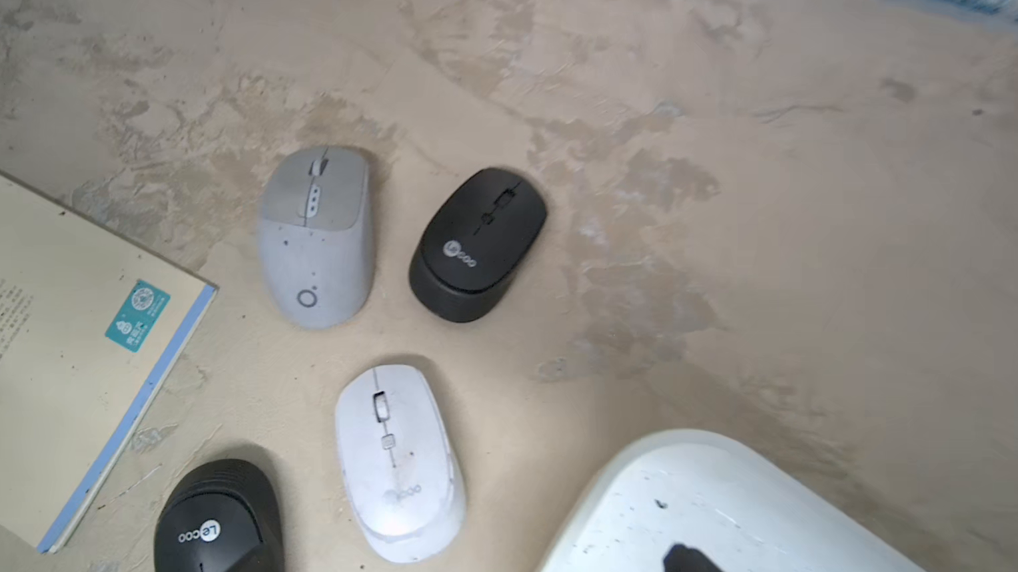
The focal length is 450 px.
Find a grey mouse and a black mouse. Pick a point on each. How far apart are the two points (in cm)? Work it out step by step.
Grey mouse: pixel (314, 208), depth ~ 26.2 cm
Black mouse: pixel (483, 230), depth ~ 26.9 cm
Difference in the image plane ~ 9.9 cm
Depth difference = 26.9 - 26.2 = 0.7 cm
Straight-line distance = sqrt(difference in the image plane**2 + depth difference**2) = sqrt(9.9**2 + 0.7**2) = 9.9 cm
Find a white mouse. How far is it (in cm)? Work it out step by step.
Location: (403, 480)
Opposite edges: (344, 482), (450, 445)
Size in the image = sqrt((450 - 344)**2 + (482 - 445)**2) = 112 px
Physical size ~ 5.8 cm
Depth = focal length * physical size / size in the image = 450 * 5.8 / 112 = 23.3 cm
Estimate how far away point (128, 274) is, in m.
0.290
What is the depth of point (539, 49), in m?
0.332
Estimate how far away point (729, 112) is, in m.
0.316
